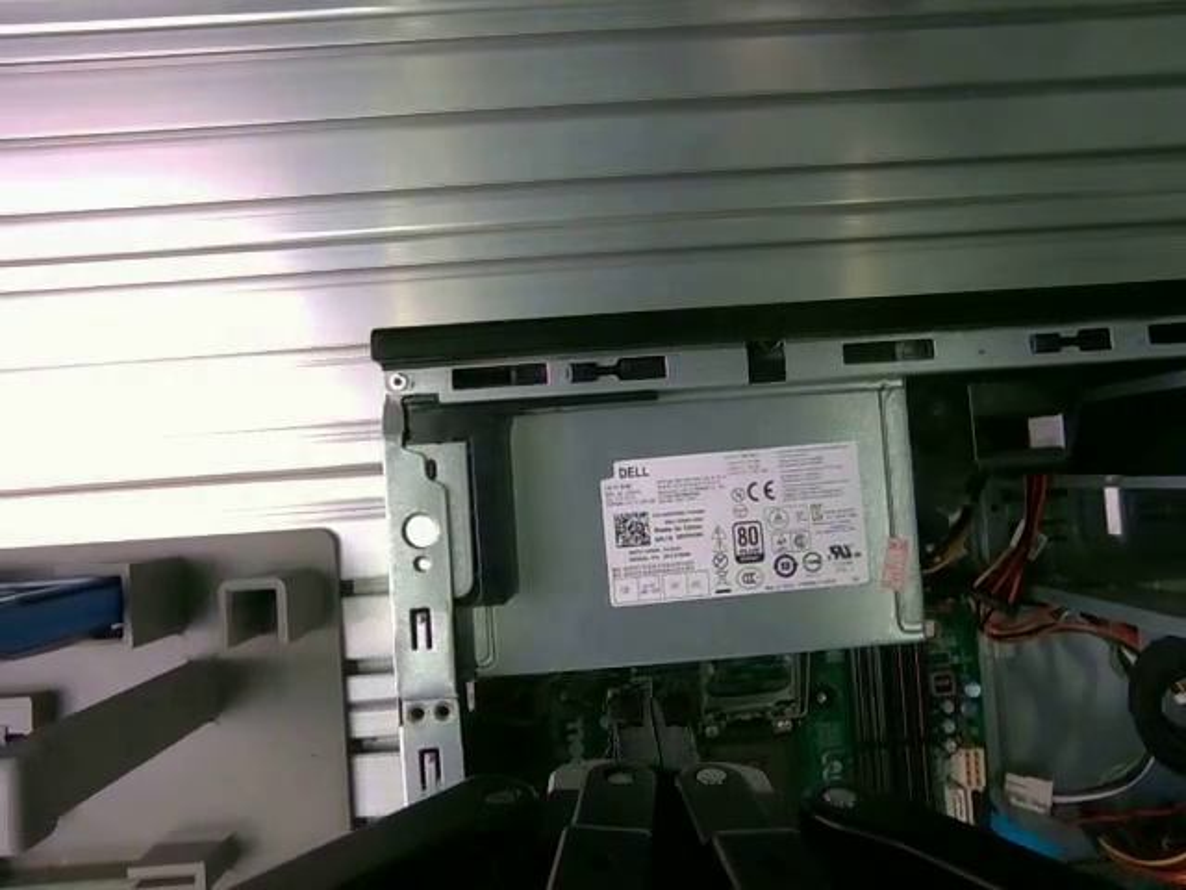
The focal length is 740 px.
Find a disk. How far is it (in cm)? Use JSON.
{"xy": [54, 614], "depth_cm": 28.4}
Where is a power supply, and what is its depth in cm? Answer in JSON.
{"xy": [705, 538], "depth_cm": 21.6}
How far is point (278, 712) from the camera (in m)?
0.360
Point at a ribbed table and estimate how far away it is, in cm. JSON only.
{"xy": [558, 151], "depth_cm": 38.0}
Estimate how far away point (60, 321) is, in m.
0.372
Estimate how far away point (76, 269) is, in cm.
37.3
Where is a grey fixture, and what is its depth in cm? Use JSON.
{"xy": [188, 744], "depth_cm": 35.7}
